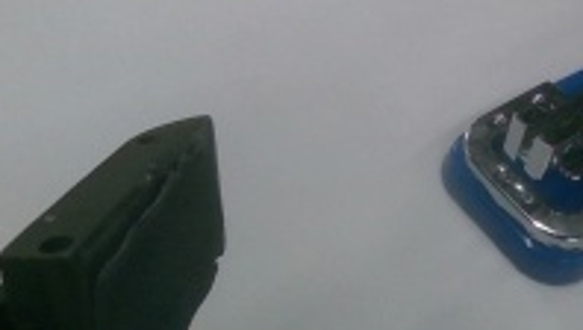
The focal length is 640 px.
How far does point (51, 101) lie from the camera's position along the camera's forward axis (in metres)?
0.234

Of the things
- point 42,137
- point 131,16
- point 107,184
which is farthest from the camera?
point 131,16

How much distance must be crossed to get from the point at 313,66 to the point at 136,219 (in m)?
0.170

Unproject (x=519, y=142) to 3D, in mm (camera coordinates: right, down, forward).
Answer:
(62, -6, 168)

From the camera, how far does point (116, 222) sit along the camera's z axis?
7.5 cm

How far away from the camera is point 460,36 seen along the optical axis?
9.66 inches

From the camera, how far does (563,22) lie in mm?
249

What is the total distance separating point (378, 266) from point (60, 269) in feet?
0.425

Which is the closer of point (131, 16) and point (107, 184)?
point (107, 184)

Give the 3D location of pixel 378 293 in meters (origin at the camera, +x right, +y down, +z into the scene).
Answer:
(0.025, 0.036, 0.183)

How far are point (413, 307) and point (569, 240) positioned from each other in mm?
48

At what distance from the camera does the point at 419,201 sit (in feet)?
0.655

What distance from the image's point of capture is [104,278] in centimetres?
7.2

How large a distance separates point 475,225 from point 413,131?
0.042 m

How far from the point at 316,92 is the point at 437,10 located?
2.69 inches

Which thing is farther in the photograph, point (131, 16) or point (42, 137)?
point (131, 16)

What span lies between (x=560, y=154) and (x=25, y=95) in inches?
7.06

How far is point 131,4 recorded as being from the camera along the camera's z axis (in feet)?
0.869

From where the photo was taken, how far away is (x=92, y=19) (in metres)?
0.260

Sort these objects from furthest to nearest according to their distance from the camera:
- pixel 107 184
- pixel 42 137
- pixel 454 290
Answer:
1. pixel 42 137
2. pixel 454 290
3. pixel 107 184

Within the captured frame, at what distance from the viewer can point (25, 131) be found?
0.227m

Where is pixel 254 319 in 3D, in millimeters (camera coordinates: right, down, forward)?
(-9, 41, 181)
